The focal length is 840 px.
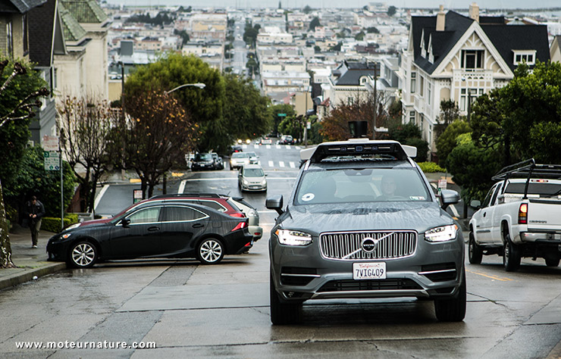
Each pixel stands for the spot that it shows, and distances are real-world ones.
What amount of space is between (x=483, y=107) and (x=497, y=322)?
2977cm

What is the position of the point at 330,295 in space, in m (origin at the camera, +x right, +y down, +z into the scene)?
(0.53, 1.22, 8.82)

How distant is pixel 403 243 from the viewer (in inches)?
346

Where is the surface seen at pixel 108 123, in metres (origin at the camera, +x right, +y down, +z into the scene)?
(-8.08, -2.62, 39.34)

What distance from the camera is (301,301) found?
30.0 ft

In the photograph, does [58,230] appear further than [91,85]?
No

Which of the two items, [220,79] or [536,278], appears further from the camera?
[220,79]

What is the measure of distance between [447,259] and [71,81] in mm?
50761

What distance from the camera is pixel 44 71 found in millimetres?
40031

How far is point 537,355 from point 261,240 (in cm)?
2282

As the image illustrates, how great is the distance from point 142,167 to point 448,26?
3846cm

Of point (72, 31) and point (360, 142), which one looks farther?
point (72, 31)

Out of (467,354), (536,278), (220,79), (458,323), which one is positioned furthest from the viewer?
(220,79)

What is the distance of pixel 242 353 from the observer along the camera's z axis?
8.31 metres

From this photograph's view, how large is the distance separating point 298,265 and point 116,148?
101 feet

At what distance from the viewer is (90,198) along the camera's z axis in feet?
125

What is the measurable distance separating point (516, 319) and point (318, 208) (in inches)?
103

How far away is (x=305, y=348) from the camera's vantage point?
27.6 ft

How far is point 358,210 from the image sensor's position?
944cm

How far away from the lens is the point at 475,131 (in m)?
38.2

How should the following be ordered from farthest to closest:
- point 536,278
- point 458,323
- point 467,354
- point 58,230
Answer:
point 58,230 > point 536,278 > point 458,323 > point 467,354

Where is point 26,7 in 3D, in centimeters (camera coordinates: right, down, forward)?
(-976, -664, 3219)

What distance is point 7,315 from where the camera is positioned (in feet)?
37.3
